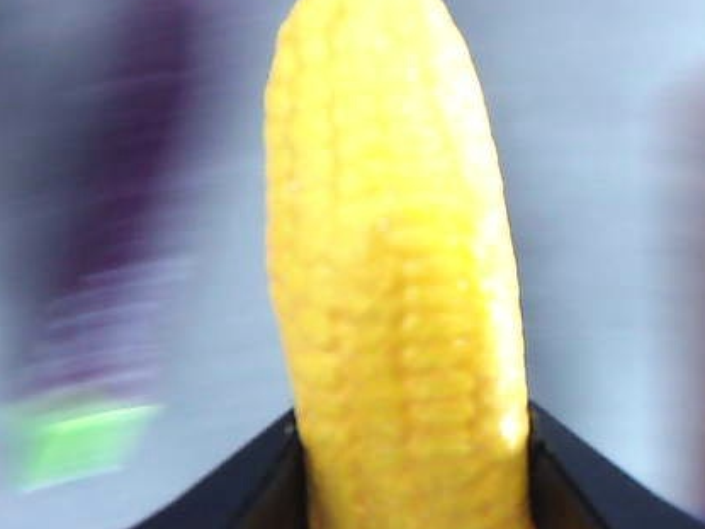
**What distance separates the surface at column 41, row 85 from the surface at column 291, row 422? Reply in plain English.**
As the crow flies, the surface at column 41, row 85 to the surface at column 291, row 422 is 19.9 centimetres.

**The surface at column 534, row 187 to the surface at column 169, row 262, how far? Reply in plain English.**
The segment joining the surface at column 534, row 187 and the surface at column 169, row 262 has a length of 20.0 centimetres.

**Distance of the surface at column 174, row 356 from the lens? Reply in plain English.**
The surface at column 174, row 356 has a depth from the camera of 29.6 centimetres.

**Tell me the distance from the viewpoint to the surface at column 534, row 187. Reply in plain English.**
The surface at column 534, row 187 has a depth from the camera of 40.1 centimetres.

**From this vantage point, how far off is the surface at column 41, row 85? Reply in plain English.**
The picture puts the surface at column 41, row 85 at a depth of 26.8 centimetres.

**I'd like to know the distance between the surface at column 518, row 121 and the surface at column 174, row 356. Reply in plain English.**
Measured point to point, the surface at column 518, row 121 and the surface at column 174, row 356 are 21.0 centimetres apart.

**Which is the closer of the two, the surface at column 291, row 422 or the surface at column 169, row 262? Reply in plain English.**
Weighing the surface at column 291, row 422 against the surface at column 169, row 262 for camera distance, the nearer is the surface at column 291, row 422.

